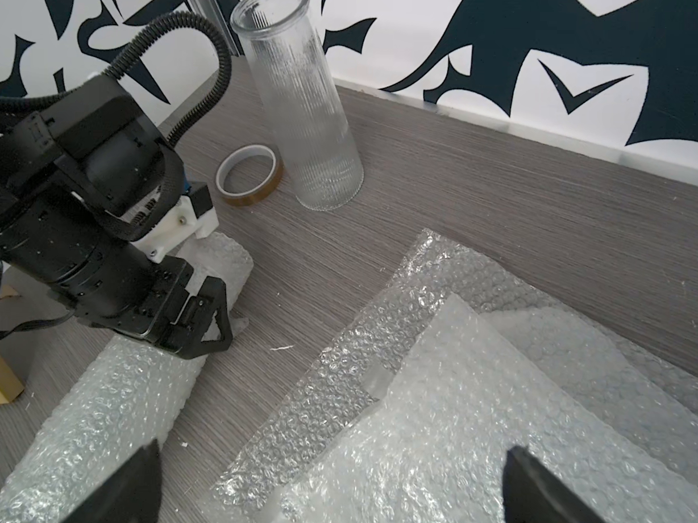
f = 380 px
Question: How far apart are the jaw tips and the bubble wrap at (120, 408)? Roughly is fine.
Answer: Approximately 276 mm.

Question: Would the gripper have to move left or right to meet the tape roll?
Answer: Left.

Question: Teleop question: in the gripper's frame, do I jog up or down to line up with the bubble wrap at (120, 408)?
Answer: Down.

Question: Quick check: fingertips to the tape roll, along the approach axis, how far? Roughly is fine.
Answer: Approximately 393 mm.

